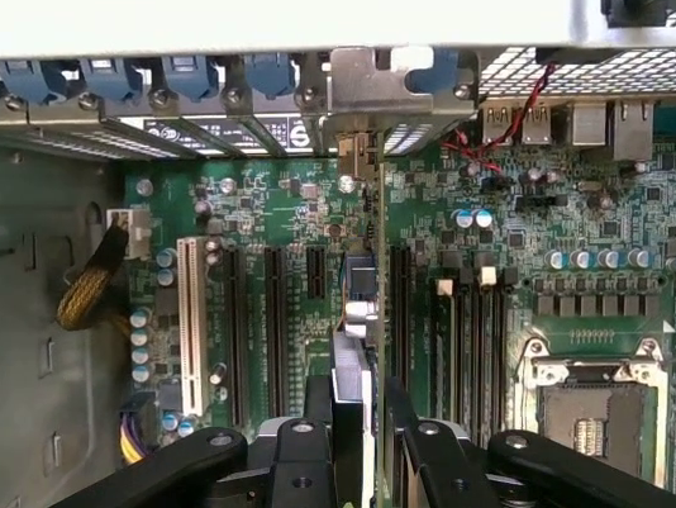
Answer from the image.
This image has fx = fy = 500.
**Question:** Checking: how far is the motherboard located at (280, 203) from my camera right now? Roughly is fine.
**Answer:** It's roughly 25 cm from the lens.

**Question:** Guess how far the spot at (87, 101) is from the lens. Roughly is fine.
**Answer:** The spot at (87, 101) sits about 13 cm away.

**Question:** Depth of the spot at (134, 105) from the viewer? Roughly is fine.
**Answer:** The camera is 14 cm from the spot at (134, 105).

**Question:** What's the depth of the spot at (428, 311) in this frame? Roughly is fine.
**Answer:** It's about 25 cm away.

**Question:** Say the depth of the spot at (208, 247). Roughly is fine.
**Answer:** Roughly 24 cm.

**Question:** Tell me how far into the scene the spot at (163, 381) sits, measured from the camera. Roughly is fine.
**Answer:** It's roughly 25 cm from the lens.

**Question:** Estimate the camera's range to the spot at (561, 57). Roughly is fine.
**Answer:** I'd estimate 11 cm.

